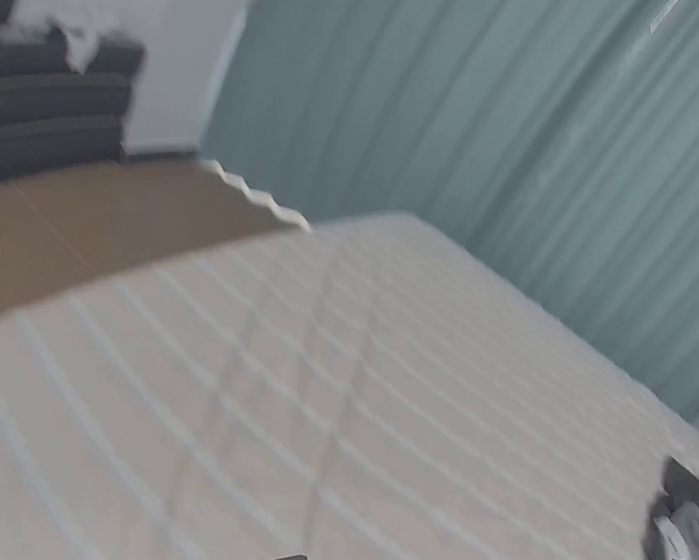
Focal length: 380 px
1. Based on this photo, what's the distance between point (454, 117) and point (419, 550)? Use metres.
roughly 1.591 m
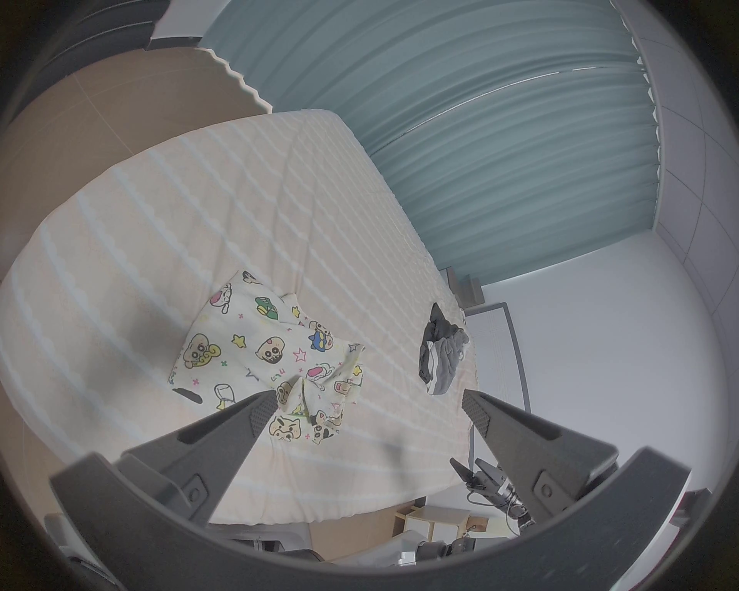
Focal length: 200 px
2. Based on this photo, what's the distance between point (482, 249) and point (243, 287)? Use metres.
roughly 1.899 m
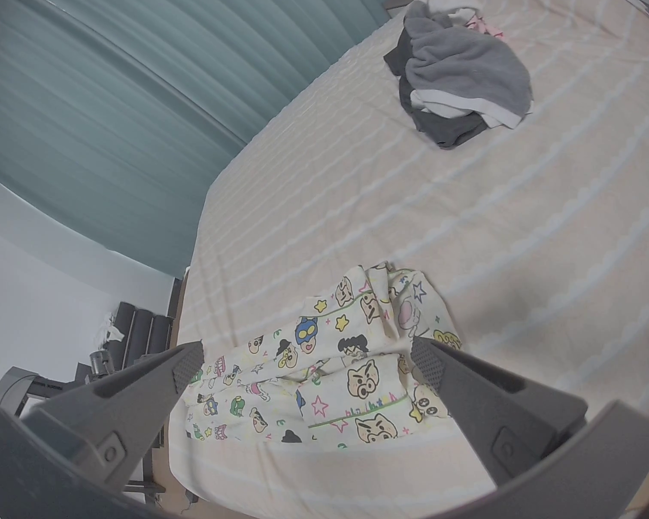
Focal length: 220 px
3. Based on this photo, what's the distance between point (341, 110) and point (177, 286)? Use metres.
roughly 2.401 m
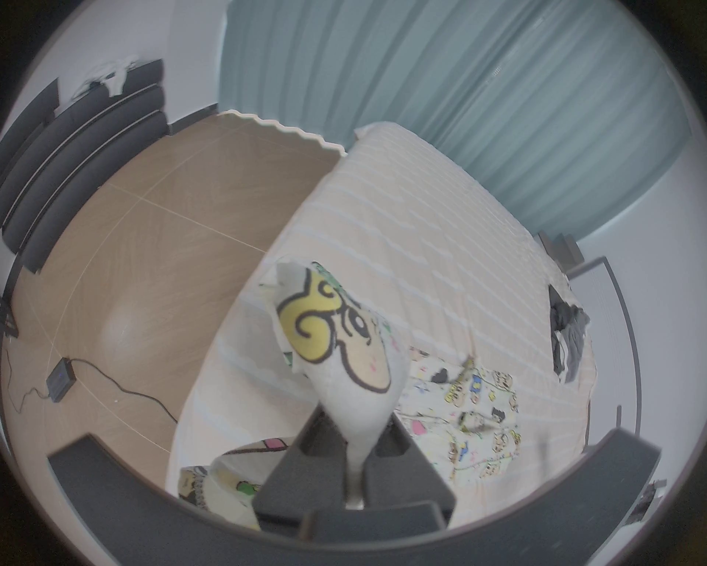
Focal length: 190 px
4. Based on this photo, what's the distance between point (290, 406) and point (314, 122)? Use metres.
roughly 1.602 m
